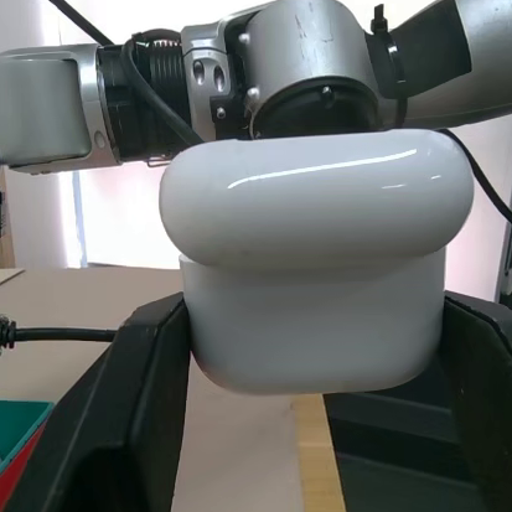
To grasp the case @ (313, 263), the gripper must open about 0.05 meters.
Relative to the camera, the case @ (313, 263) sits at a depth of 0.08 meters.
